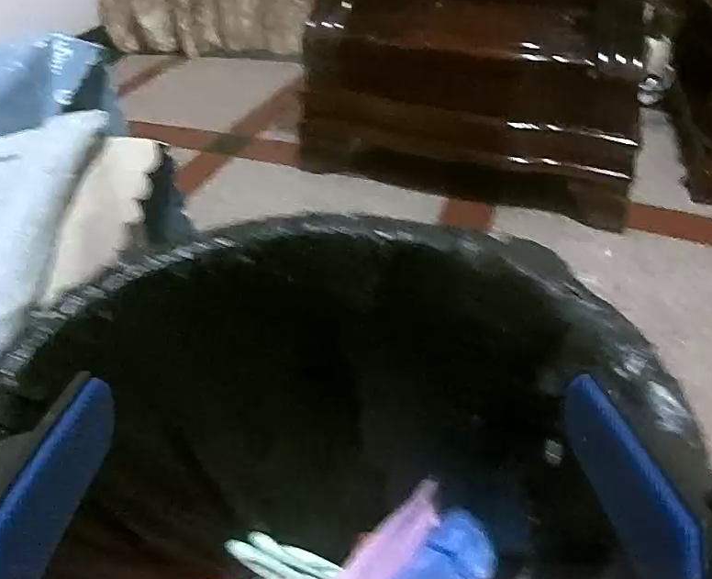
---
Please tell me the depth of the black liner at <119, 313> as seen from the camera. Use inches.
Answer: 11.8 in
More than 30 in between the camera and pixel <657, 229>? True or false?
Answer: true
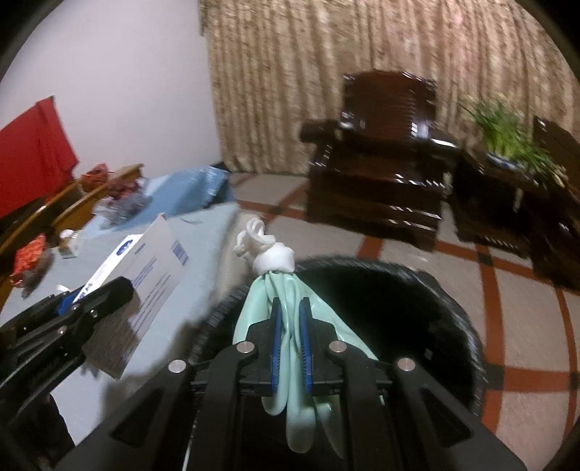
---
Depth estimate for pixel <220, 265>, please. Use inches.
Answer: 14.7 in
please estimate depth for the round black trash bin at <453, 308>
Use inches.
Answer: 8.4 in
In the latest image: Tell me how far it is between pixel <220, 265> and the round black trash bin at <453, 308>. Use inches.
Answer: 14.2 in
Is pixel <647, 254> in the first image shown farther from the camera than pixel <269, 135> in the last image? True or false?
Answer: false
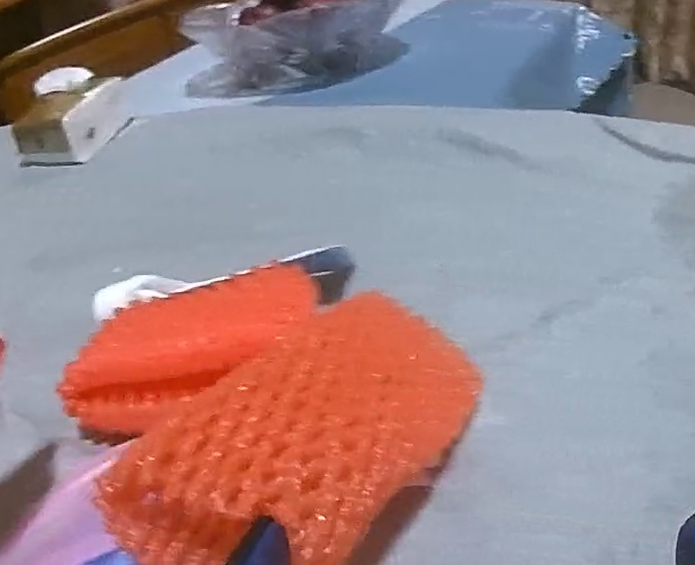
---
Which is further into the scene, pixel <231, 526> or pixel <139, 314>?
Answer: pixel <139, 314>
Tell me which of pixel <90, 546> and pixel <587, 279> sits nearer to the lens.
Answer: pixel <90, 546>
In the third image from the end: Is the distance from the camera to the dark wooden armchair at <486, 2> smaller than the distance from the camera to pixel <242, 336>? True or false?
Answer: false
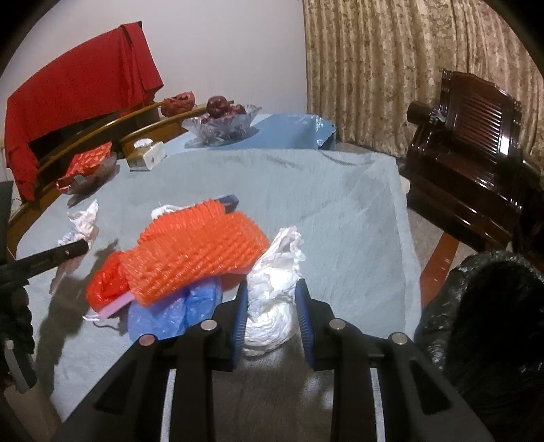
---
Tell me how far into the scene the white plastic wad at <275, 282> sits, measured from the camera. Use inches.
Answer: 5.0 in
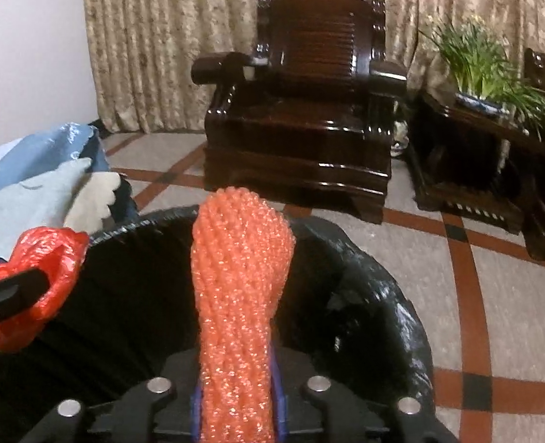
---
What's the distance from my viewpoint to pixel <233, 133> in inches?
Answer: 47.1 in
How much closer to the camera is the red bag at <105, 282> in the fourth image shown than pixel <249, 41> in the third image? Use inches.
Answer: 17.0 in
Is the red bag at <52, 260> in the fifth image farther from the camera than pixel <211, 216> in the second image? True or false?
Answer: false
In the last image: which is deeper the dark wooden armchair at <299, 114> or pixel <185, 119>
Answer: pixel <185, 119>
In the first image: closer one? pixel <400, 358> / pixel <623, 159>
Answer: pixel <400, 358>
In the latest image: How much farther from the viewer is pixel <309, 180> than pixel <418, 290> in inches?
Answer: 12.3 in
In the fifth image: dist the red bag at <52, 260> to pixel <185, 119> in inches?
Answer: 88.2 in
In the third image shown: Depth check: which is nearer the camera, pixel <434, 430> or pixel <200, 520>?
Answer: pixel <200, 520>
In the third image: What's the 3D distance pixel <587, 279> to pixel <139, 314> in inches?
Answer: 8.1 in
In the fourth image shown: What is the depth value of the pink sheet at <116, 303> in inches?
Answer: 5.6 in
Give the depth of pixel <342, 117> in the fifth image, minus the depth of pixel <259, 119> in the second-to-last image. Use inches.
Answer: 14.8 in
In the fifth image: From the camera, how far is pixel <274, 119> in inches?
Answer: 45.3 in
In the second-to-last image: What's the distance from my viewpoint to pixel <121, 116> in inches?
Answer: 33.7 in
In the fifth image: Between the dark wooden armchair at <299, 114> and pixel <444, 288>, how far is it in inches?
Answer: 35.1 in
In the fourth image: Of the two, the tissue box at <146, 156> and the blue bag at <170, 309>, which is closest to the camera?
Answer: the blue bag
